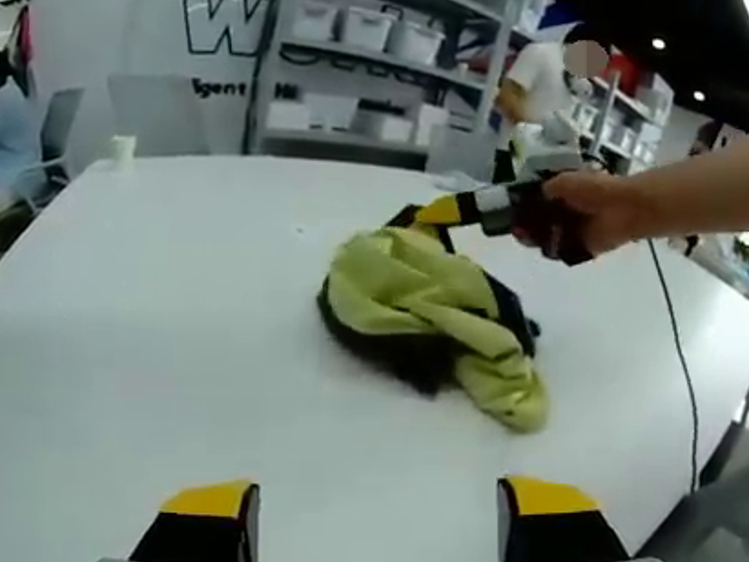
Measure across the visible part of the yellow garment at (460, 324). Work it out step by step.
True size ≈ 21.9 cm
Edges: (339, 249), (537, 372)
Apparent size = √((537 - 339)² + (372 - 249)²) = 233 px
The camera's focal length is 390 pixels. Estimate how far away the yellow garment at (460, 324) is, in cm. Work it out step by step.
Distance from the camera = focal length × true size / apparent size = 390 × 21.9 / 233 = 36.7 cm
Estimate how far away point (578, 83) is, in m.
1.341
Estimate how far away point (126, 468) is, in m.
0.199
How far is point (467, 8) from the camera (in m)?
2.006
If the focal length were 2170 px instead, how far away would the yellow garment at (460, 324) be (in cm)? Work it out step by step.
Distance from the camera = focal length × true size / apparent size = 2170 × 21.9 / 233 = 204.0 cm
